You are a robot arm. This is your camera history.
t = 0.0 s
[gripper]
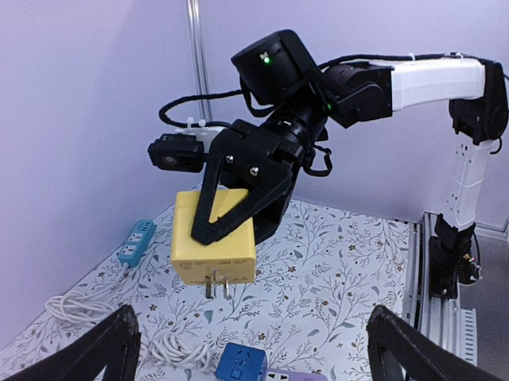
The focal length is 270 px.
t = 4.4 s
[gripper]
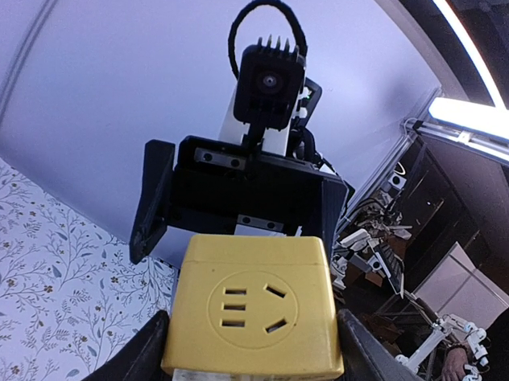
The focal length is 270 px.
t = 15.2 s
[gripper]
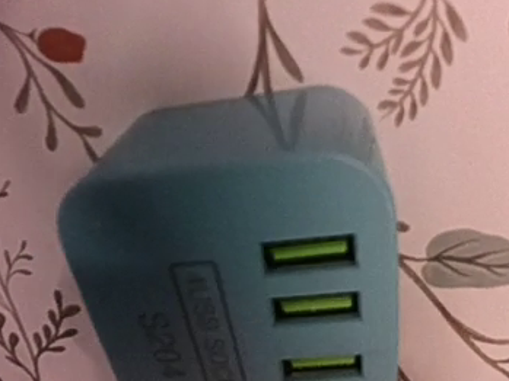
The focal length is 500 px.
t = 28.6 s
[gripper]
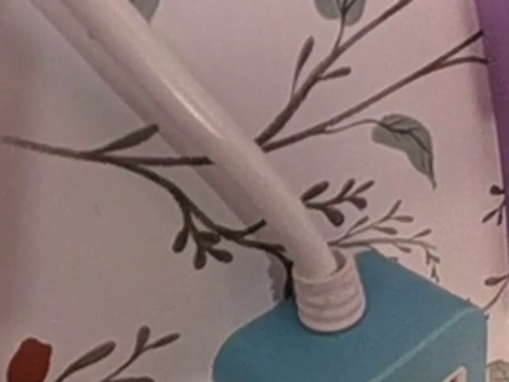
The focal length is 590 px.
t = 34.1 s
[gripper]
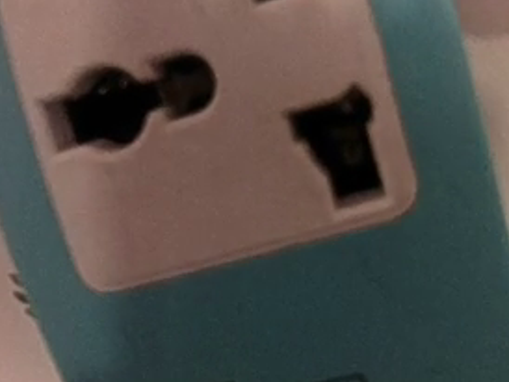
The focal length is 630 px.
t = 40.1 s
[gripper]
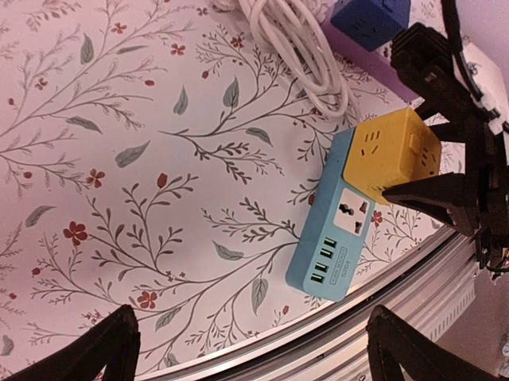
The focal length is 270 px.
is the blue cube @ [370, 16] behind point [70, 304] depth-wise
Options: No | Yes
Yes
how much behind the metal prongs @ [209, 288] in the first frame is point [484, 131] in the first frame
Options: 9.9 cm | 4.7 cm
9.9 cm
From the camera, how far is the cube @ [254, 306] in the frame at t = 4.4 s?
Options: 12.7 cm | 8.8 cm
8.8 cm
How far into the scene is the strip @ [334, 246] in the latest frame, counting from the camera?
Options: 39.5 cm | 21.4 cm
21.4 cm
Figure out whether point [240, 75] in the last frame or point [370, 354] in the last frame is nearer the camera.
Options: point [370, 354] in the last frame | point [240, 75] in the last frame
point [370, 354] in the last frame
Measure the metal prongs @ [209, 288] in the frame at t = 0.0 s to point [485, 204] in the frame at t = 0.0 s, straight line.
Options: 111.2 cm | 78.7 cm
78.7 cm
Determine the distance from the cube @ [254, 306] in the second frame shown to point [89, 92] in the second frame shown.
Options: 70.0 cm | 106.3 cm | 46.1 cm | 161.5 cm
70.0 cm
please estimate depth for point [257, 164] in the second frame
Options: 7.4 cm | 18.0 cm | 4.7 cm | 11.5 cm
18.0 cm
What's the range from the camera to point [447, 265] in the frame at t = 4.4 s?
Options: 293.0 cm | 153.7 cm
293.0 cm
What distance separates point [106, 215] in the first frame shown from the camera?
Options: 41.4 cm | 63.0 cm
63.0 cm
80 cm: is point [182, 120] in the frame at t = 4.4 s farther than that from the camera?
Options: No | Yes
No
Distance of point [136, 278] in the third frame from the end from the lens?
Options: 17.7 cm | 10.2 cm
10.2 cm
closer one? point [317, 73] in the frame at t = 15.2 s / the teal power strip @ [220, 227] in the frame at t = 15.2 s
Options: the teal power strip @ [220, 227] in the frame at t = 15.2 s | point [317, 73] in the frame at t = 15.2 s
the teal power strip @ [220, 227] in the frame at t = 15.2 s
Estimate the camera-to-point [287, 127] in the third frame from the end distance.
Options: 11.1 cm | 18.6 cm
11.1 cm
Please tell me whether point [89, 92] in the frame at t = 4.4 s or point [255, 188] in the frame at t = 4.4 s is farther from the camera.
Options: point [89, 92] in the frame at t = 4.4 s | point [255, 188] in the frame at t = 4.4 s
point [89, 92] in the frame at t = 4.4 s
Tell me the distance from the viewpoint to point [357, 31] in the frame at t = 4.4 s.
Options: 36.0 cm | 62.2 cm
62.2 cm
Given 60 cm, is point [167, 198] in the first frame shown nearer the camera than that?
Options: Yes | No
No
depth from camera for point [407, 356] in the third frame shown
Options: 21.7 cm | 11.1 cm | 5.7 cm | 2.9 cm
11.1 cm
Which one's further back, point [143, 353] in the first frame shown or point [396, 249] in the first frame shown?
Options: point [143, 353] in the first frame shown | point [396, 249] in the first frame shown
point [396, 249] in the first frame shown
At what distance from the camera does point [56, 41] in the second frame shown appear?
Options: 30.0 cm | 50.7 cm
50.7 cm
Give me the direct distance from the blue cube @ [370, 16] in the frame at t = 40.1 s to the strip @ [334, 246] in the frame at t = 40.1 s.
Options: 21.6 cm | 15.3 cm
21.6 cm
